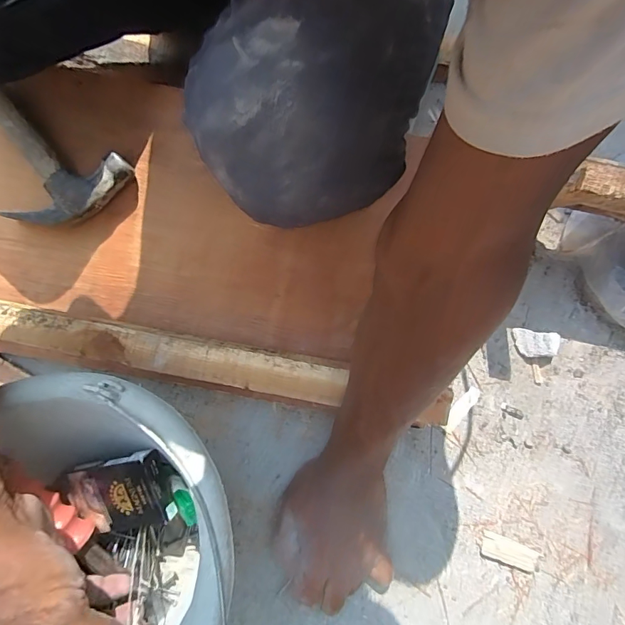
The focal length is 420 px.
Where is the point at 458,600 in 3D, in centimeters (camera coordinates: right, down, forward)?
(14.5, 28.5, 41.6)

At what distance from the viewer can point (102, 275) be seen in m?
0.45

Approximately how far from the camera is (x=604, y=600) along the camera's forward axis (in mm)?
423

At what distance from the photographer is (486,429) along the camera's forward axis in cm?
47.8

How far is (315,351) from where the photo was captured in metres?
0.47

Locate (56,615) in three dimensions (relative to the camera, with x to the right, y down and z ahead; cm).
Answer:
(-14.9, 17.7, 24.5)

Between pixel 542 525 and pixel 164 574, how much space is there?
38.9 cm

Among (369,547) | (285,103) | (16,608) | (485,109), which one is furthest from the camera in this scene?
(369,547)

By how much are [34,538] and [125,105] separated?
16.10 inches

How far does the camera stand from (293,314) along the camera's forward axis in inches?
18.14

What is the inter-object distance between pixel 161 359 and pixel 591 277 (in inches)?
20.00

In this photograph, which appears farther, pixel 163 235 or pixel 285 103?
pixel 163 235

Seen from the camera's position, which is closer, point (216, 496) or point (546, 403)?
point (216, 496)

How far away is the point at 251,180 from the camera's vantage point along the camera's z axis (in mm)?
236

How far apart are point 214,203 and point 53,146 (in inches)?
6.61

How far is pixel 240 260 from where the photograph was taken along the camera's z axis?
1.487ft

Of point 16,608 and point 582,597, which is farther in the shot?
point 582,597

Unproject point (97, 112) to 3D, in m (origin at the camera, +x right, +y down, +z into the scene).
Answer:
(-0.227, -0.212, 0.445)

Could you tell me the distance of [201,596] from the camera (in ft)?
0.89

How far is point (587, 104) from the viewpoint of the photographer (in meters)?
0.16

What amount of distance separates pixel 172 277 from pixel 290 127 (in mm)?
281

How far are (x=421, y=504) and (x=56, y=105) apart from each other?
22.18 inches

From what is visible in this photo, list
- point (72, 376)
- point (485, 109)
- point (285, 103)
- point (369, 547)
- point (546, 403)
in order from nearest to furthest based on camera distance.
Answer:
1. point (485, 109)
2. point (285, 103)
3. point (72, 376)
4. point (369, 547)
5. point (546, 403)
